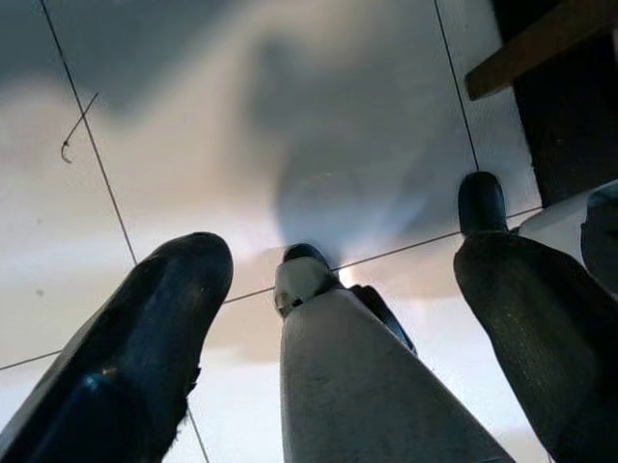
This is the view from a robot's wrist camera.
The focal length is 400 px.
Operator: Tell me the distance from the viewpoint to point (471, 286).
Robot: About 9.8cm from the camera.
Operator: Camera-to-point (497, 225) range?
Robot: Looks like 61.1cm.
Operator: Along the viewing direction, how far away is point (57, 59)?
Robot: I'd say 60.1cm.
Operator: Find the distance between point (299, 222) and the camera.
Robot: 63.5cm from the camera.
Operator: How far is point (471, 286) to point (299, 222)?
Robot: They're about 54.1cm apart.
